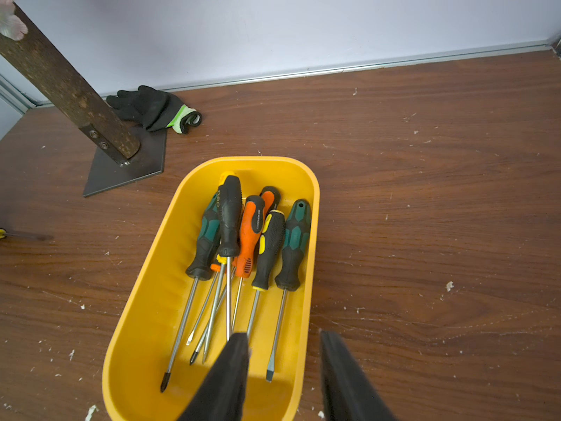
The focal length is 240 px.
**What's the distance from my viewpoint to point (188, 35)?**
It's about 17.4 in away.

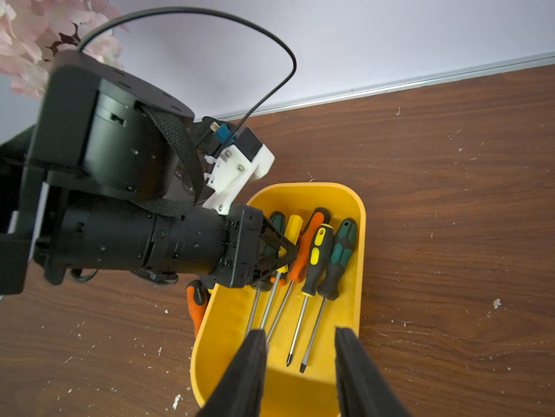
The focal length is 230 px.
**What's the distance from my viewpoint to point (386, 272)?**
It's about 11.1 in away.

